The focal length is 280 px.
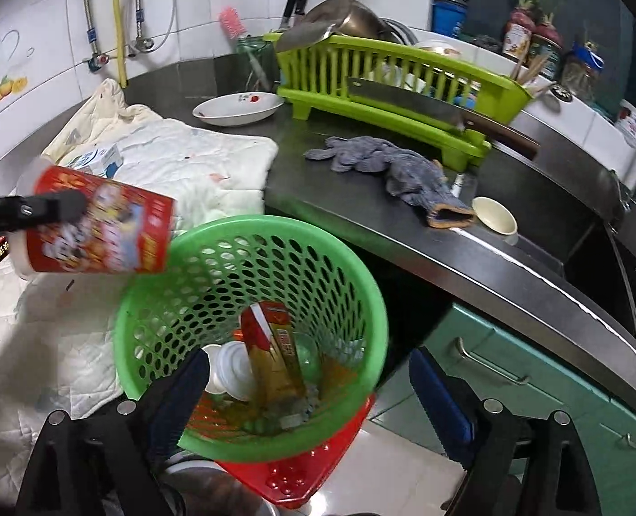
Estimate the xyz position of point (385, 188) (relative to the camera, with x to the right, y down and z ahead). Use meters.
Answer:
(0.085, -0.088, 0.338)

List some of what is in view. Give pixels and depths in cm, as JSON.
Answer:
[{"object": "lime dish rack", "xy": [398, 82], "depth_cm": 35.6}, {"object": "red-and-gold bottle", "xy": [276, 352], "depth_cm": 34.2}, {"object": "quilted cloth", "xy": [182, 159], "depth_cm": 36.1}, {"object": "milk carton", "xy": [101, 156], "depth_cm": 30.2}, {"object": "red bin", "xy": [308, 465], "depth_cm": 34.7}, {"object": "steel counter", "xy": [398, 240], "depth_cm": 28.1}]

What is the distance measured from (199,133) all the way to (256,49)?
13.93 inches

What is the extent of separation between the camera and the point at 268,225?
0.330m

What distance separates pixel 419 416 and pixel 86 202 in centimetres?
67.7

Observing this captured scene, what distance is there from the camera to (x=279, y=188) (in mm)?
329

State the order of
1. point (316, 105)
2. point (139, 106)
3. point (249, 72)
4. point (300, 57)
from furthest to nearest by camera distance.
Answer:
point (249, 72), point (139, 106), point (316, 105), point (300, 57)

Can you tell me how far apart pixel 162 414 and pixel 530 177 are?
0.751m

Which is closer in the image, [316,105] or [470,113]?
[470,113]

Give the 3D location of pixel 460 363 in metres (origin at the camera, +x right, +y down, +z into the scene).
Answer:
(0.202, 0.144, 0.331)

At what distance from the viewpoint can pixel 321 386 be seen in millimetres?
396

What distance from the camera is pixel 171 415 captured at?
7.1 cm

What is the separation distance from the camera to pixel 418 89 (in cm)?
34.7

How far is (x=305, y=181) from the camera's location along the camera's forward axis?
0.341m

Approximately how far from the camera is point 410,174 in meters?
0.300

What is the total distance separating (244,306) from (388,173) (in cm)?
29.1

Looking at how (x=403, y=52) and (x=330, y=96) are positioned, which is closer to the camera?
(x=403, y=52)

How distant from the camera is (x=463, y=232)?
293 mm
